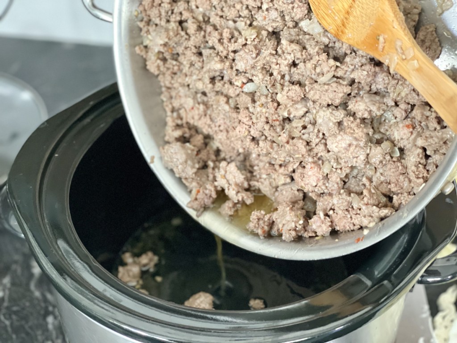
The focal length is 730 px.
The distance from the camera to the cooked ground beef seen at (136, 267) comes out to 66.1 cm.
The real-world length of the ground beef crumble seen at (201, 301) comes to approximately 2.6 cm.
